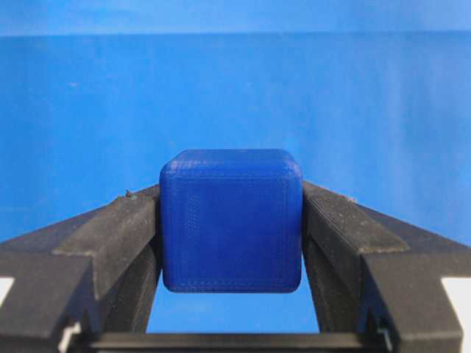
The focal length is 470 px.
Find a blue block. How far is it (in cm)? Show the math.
Location: (231, 220)
Edge pixels: (161, 221), (301, 221)
Span in pixels = 301 - 161 = 140 px
True span ~ 4.1 cm
Depth = focal length * true span / span in pixels = 470 * 4.1 / 140 = 13.8 cm
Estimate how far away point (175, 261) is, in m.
0.137
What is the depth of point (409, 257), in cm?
9.1
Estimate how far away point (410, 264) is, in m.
0.090
